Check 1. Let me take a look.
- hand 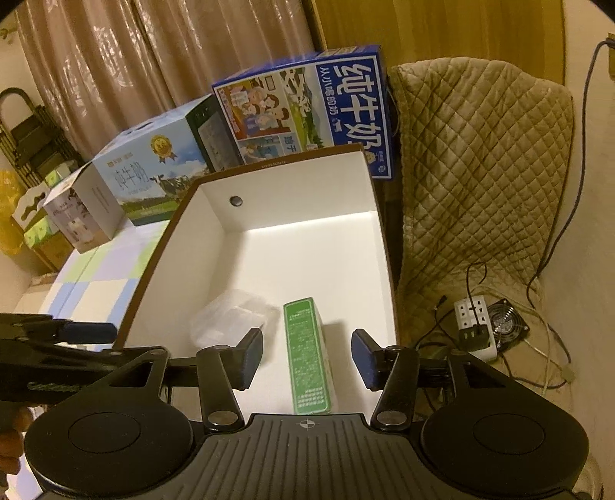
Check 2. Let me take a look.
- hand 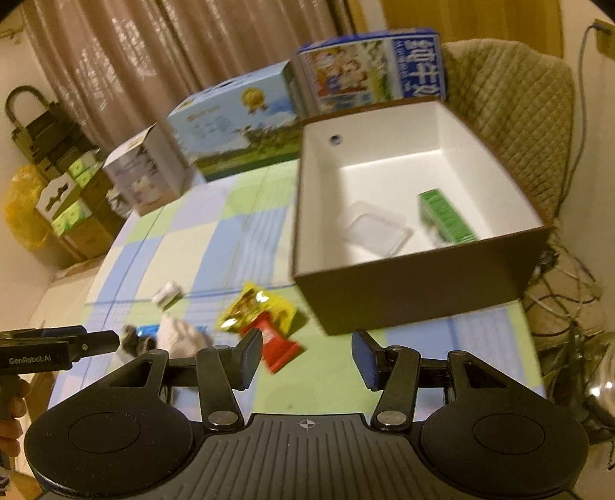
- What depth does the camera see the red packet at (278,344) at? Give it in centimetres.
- By my estimate, the red packet at (278,344) is 31.4 centimeters from the camera.
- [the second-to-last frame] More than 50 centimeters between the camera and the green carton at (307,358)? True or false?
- False
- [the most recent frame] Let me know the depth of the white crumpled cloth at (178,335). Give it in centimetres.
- From the lens, the white crumpled cloth at (178,335) is about 32.3 centimeters away.
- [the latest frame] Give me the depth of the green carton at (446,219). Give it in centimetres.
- The depth of the green carton at (446,219) is 30.5 centimeters.
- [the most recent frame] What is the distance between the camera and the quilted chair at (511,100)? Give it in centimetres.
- The quilted chair at (511,100) lies at roughly 46.8 centimeters from the camera.
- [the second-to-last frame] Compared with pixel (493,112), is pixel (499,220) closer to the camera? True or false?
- False
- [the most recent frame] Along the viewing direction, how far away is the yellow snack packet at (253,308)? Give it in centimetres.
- In camera coordinates, the yellow snack packet at (253,308) has a depth of 36.1 centimeters.
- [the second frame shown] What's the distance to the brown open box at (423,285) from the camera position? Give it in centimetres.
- In camera coordinates, the brown open box at (423,285) has a depth of 24.5 centimeters.
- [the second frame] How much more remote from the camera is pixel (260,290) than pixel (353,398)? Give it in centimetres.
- Compared with pixel (353,398), pixel (260,290) is farther from the lens by 10.6 centimeters.
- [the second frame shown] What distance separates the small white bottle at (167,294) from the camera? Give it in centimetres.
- The depth of the small white bottle at (167,294) is 42.9 centimeters.
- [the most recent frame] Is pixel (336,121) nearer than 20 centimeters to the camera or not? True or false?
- False
